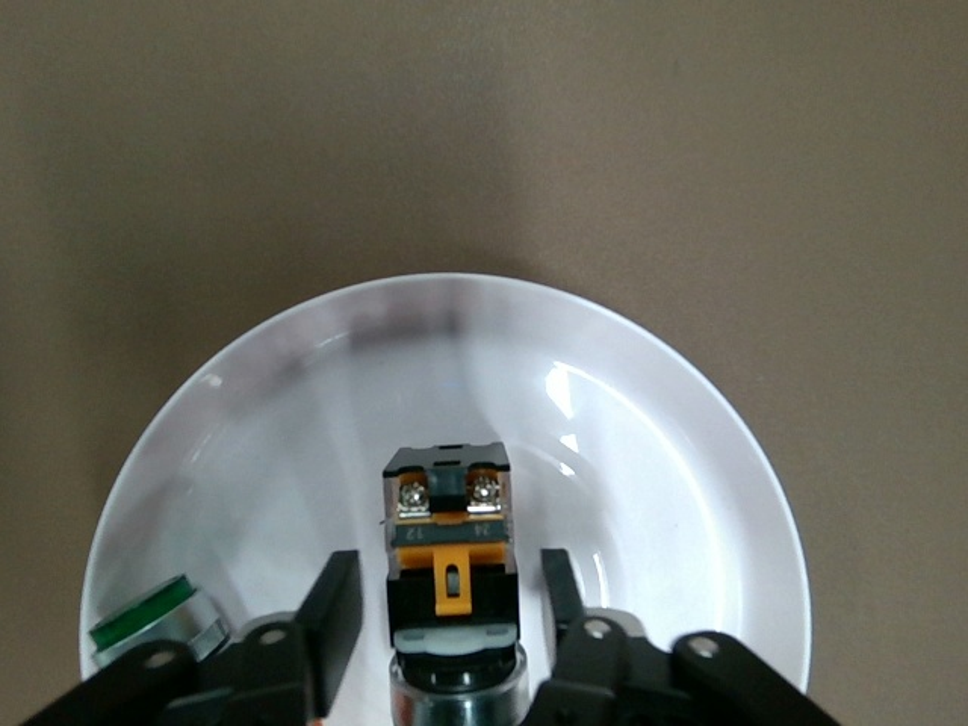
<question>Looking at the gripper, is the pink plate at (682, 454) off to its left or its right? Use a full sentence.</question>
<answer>To bring the tool in line with the pink plate at (682, 454), nudge it right.</answer>
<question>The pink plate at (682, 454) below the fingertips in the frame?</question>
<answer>No.</answer>
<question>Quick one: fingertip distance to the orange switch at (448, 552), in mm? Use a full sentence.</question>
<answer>The gap between the jaw tips and the orange switch at (448, 552) is about 40 mm.</answer>
